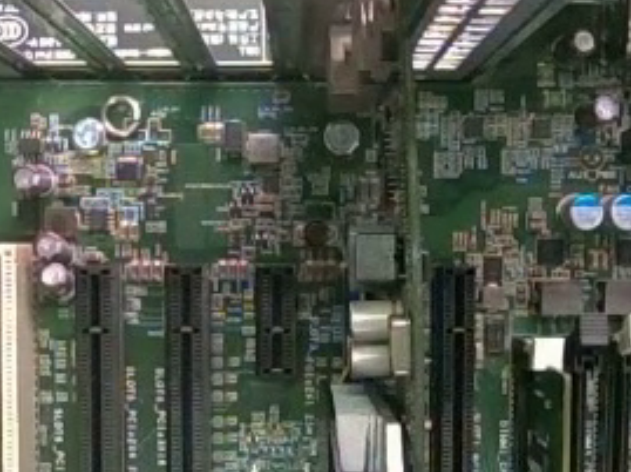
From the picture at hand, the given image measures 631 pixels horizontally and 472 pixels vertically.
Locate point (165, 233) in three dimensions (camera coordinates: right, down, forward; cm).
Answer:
(-3.5, 0.0, 21.6)

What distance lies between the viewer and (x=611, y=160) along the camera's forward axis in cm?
21.7

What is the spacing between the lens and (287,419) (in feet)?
0.709

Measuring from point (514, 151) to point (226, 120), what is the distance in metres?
0.068

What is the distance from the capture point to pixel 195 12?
160 mm

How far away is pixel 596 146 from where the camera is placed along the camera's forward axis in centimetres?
21.7

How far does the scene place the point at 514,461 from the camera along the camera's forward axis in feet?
0.713

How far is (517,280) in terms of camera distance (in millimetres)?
217

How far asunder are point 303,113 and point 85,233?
0.190 ft

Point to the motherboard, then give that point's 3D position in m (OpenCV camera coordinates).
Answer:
[212,193], at (-0.024, -0.010, 0.217)

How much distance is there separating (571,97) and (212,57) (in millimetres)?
84

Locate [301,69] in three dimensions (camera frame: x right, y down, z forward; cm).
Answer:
(-0.3, -3.7, 20.8)

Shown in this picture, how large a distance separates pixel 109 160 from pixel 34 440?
67mm

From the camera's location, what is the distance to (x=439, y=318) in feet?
0.704

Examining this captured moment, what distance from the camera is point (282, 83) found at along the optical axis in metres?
0.217
